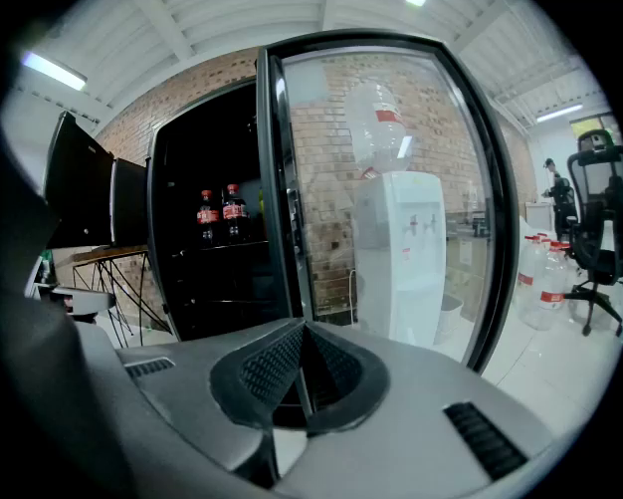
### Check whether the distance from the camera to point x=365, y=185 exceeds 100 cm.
Nope

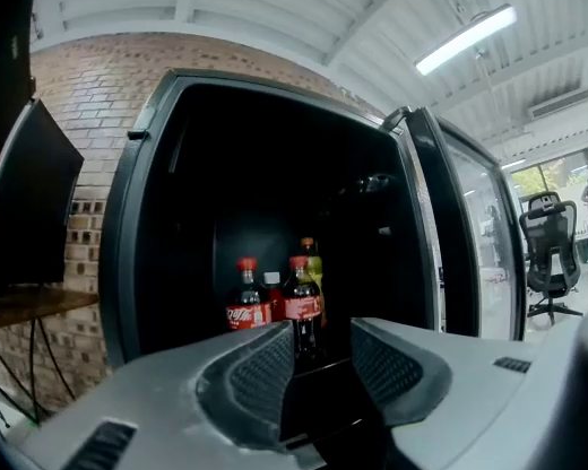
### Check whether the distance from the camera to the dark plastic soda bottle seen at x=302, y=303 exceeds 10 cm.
Yep

